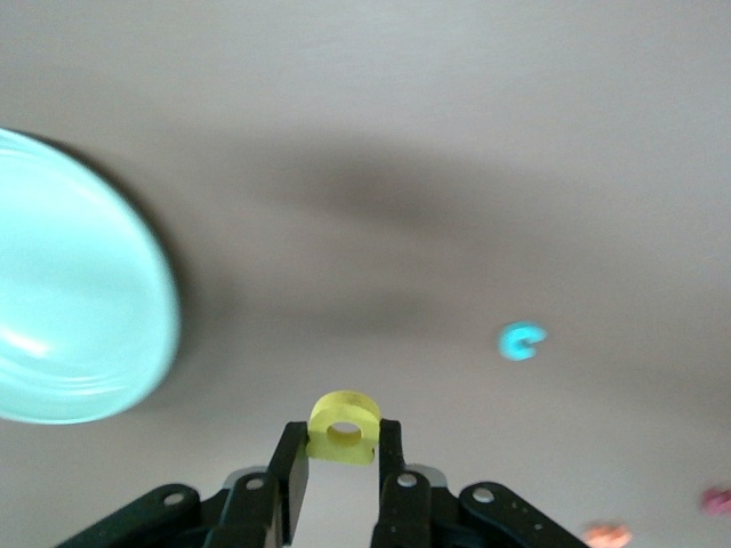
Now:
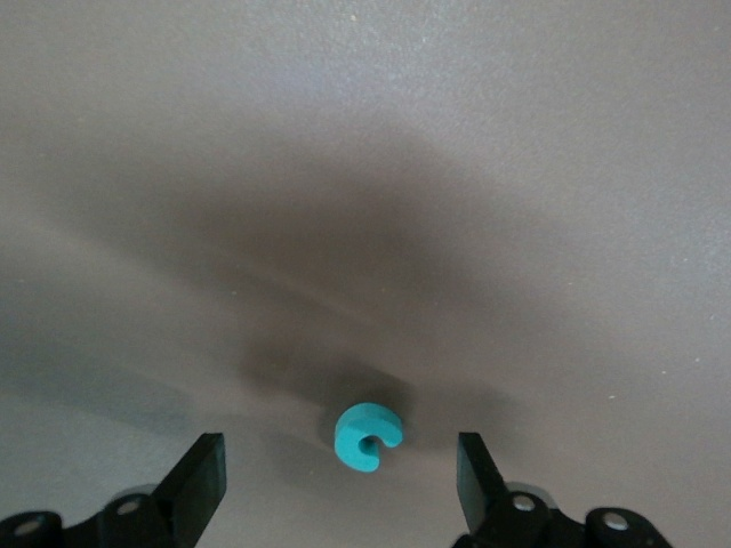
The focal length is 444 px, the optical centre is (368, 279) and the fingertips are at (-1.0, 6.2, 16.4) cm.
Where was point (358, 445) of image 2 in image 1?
[515, 345]
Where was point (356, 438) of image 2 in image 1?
[512, 341]
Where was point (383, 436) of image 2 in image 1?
[529, 337]
